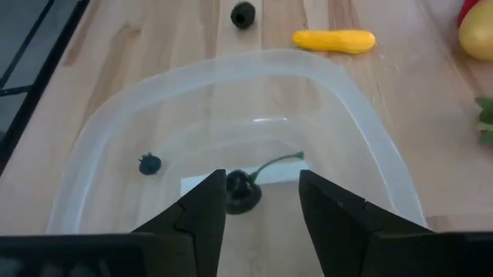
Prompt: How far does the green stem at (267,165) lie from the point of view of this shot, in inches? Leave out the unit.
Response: 7

